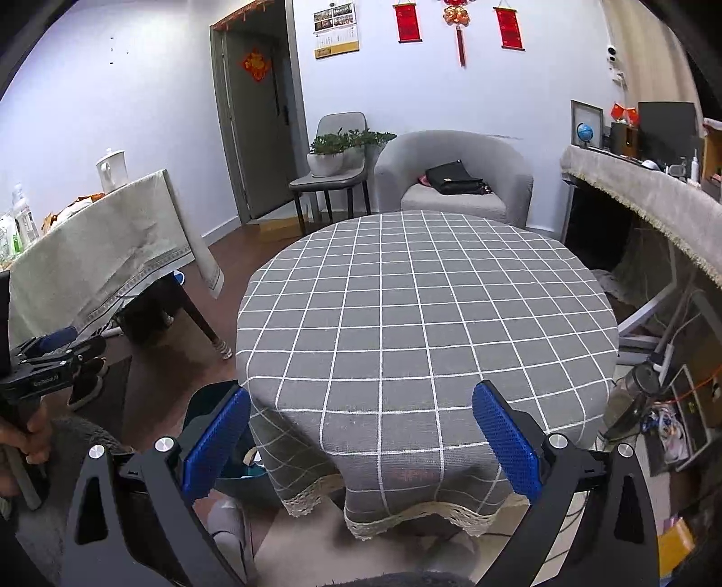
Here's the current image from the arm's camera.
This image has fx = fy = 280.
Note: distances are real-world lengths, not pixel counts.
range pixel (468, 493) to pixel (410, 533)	482 mm
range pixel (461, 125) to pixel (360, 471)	1776 mm
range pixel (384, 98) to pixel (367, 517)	1902 mm
